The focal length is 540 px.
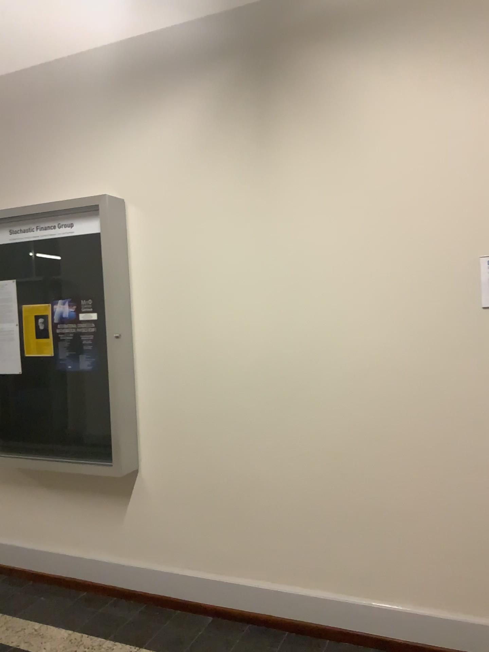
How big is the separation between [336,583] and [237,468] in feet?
2.32

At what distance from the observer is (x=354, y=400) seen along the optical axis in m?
2.50

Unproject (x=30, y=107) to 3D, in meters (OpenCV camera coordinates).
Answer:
(-1.26, -1.26, 3.23)

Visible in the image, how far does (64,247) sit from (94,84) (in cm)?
92

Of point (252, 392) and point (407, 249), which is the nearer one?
point (407, 249)

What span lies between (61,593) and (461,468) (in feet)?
7.49

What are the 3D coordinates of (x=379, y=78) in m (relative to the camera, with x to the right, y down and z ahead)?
(0.60, -1.06, 2.41)

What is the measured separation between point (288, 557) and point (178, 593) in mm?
666

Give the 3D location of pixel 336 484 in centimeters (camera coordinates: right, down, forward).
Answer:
(44, 78, 256)

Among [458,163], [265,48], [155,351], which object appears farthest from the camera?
[155,351]

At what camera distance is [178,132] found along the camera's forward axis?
2828mm

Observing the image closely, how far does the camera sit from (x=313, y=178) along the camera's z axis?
255 centimetres

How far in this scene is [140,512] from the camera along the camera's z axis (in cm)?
300

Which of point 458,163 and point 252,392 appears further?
point 252,392

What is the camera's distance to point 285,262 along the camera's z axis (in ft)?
8.59

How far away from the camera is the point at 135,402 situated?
2986 mm

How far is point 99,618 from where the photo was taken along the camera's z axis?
9.21 feet

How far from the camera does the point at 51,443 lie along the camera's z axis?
3150 millimetres

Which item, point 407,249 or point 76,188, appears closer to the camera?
point 407,249

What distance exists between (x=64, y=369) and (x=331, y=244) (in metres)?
1.67

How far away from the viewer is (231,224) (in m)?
2.72

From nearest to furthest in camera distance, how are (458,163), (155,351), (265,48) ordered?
(458,163)
(265,48)
(155,351)

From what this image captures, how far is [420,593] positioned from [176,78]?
2747 millimetres
